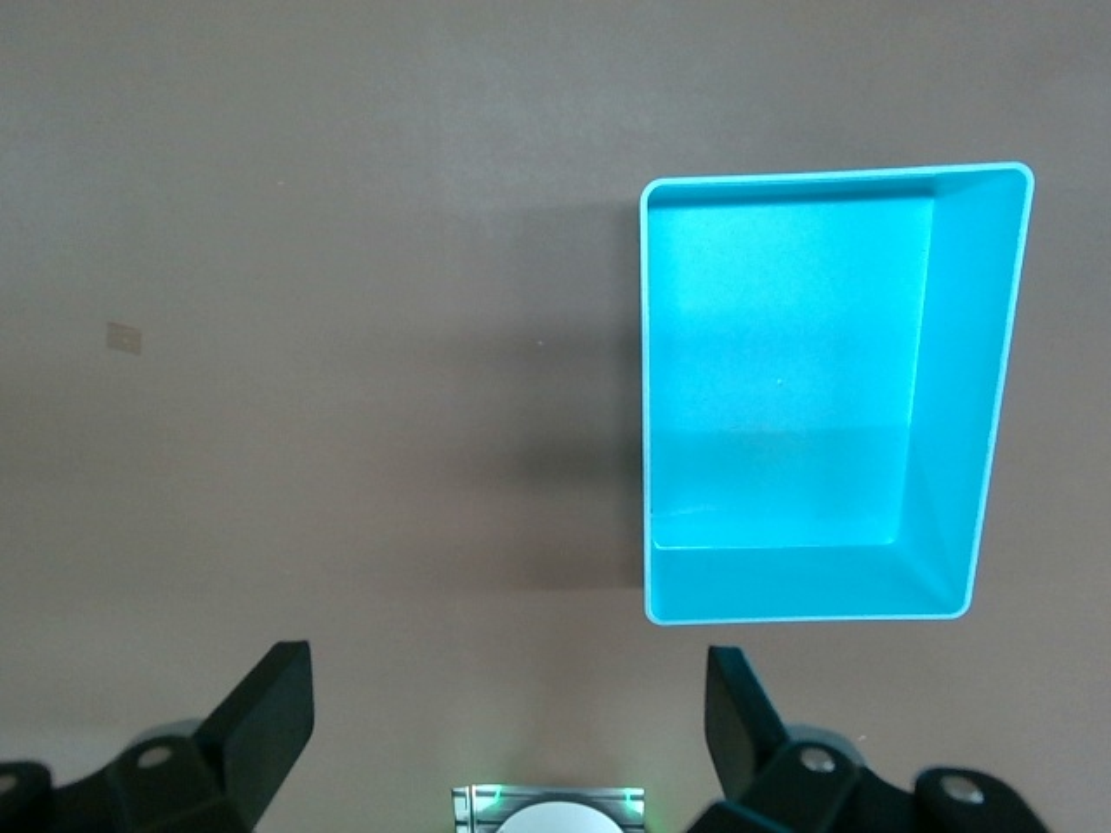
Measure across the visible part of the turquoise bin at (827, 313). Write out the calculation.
Real size ≈ 25.4 cm
Edges: (642, 396), (1002, 391)
Size in pixels = √((1002 - 642)² + (396 - 391)²) = 360 px
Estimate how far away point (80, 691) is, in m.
0.672
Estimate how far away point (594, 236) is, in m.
0.527
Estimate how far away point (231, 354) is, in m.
0.567
